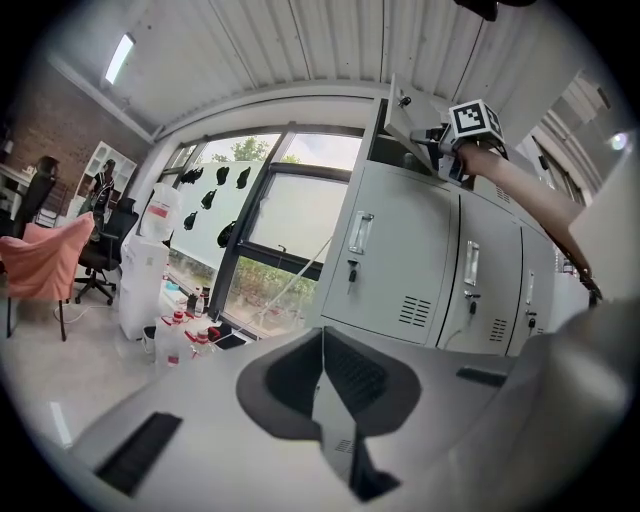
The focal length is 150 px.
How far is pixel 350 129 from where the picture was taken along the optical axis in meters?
1.309

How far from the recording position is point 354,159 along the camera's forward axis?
1.237 metres

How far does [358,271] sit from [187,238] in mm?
1928

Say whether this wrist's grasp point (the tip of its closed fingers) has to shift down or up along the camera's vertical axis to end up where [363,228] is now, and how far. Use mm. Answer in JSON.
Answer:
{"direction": "up", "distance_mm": 119}

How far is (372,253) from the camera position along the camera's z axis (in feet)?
1.097

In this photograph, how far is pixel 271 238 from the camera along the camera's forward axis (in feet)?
3.857

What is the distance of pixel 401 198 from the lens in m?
0.347

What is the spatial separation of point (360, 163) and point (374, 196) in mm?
117

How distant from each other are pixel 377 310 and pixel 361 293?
0.052 meters

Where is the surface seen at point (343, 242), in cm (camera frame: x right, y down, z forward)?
(5.3, -3.2, 34.9)

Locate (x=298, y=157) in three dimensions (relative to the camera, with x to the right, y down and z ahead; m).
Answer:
(-0.224, -0.992, 1.353)

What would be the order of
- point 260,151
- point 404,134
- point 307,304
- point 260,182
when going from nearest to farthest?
point 404,134 < point 307,304 < point 260,182 < point 260,151

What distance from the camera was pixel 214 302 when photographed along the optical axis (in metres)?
1.074

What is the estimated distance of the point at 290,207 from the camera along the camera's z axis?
1.203 m

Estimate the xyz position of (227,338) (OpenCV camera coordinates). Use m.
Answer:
(-0.614, 0.545, 0.830)

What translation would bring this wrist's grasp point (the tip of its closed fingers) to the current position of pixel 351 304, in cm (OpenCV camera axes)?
(6.0, 5.4, 21.1)

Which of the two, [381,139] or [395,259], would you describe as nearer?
[395,259]

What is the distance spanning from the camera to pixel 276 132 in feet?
4.763

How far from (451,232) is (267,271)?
1.150m

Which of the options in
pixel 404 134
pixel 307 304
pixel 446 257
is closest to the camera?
pixel 404 134

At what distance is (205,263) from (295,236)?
986mm

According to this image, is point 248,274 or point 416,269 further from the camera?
point 248,274

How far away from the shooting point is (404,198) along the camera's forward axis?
345mm

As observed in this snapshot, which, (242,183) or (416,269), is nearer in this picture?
(416,269)

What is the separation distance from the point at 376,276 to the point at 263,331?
1104mm

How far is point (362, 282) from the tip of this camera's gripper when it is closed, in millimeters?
232

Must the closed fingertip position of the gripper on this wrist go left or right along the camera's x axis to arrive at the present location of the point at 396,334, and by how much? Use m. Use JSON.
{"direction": "right", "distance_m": 0.160}
